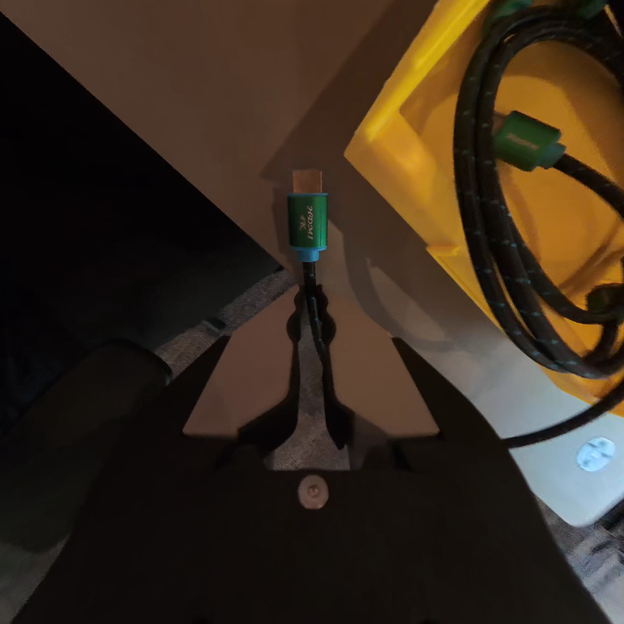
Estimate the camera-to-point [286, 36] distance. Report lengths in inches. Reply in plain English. It's about 4.9 inches away.
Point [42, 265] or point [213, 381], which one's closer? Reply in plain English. Point [213, 381] is closer.
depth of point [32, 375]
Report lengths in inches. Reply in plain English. Close to 10.9 inches.
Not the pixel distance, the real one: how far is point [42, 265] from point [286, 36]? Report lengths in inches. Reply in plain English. The distance is about 11.9 inches.
